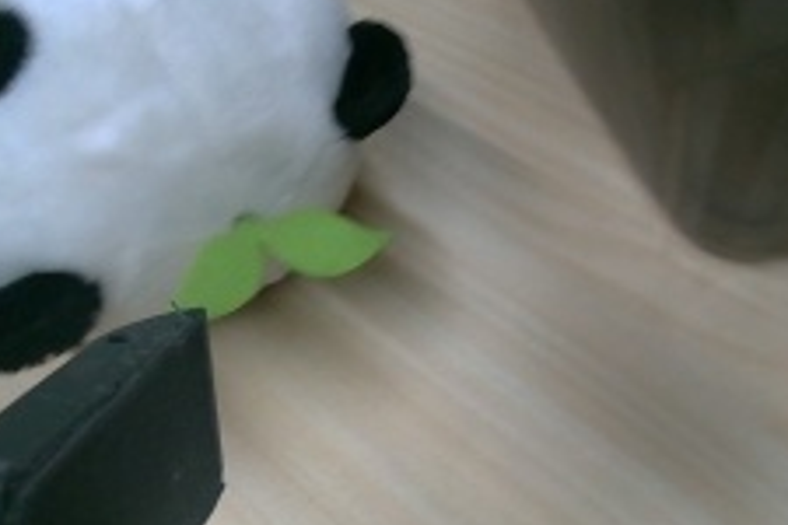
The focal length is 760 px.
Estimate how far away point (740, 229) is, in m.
0.21
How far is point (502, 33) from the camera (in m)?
0.29
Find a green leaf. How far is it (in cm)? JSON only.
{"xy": [281, 257], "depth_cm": 19.5}
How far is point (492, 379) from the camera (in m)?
0.21
